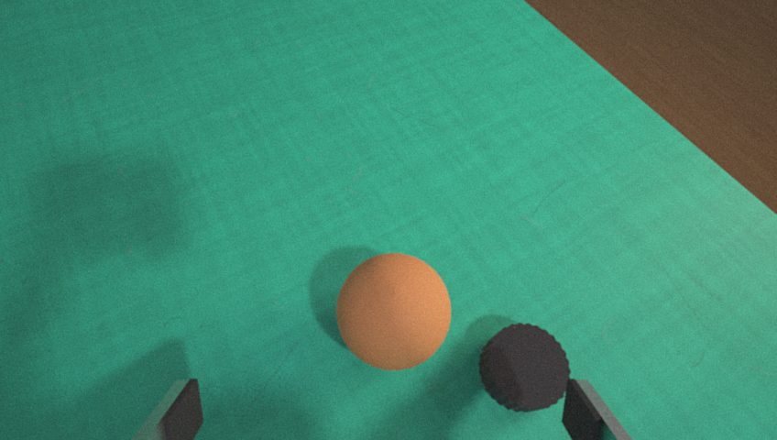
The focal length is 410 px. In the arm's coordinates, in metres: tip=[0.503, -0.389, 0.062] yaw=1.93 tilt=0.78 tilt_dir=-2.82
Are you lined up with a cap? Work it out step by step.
Cap: pixel (524, 368)
Where the gripper would land if lowered vertically: (379, 409)
Error right in the image ≈ 0.050 m
Error up in the image ≈ 0.012 m
Image right, in the arm's axes = (cos(yaw), sin(yaw)) = (cos(1.93), sin(1.93)) = (-0.352, 0.936)
Image up, in the arm's axes = (-sin(yaw), cos(yaw)) = (-0.936, -0.352)
Move = error right × image right + error up × image up = 0.050 × (-0.352, 0.936) + 0.012 × (-0.936, -0.352) = (-0.029, 0.043) m
Target = tip + move = (0.503, -0.389) + (-0.029, 0.043) = (0.474, -0.346) m
Distance to move = √((-0.029)² + 0.043²) = 0.052 m
Lined up (within 0.02 m)? 0.052 ≥ 0.02, so no
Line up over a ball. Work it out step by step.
Ball: pixel (393, 312)
Where the gripper would land if lowered vertically: (379, 409)
Error right in the image ≈ 0.002 m
Error up in the image ≈ 0.024 m
Image right, in the arm's axes = (cos(yaw), sin(yaw)) = (cos(1.93), sin(1.93)) = (-0.352, 0.936)
Image up, in the arm's axes = (-sin(yaw), cos(yaw)) = (-0.936, -0.352)
Move = error right × image right + error up × image up = 0.002 × (-0.352, 0.936) + 0.024 × (-0.936, -0.352) = (-0.023, -0.007) m
Target = tip + move = (0.503, -0.389) + (-0.023, -0.007) = (0.480, -0.396) m
Distance to move = √((-0.023)² + (-0.007)²) = 0.024 m
Lined up already (within 0.02 m)? 0.024 ≥ 0.02, so no
